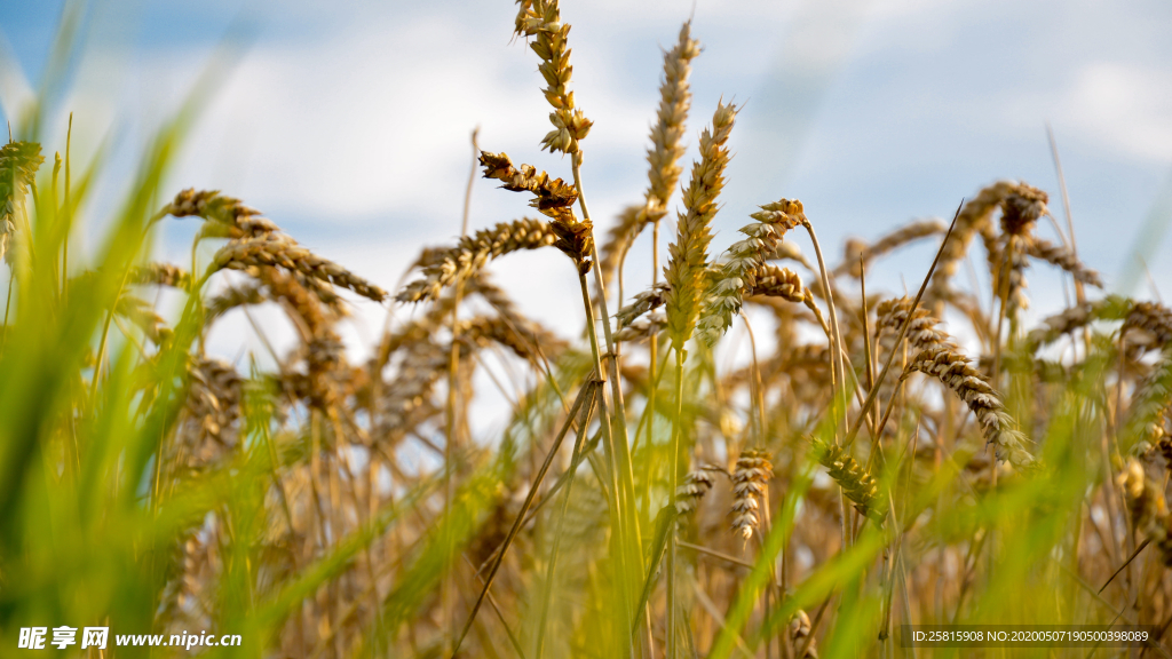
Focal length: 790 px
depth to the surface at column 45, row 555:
0.204 m
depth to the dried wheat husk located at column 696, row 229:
0.235 m
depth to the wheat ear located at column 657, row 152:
0.336 m
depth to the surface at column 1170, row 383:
0.345 m
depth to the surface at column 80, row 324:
0.190 m
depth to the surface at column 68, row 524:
0.208 m
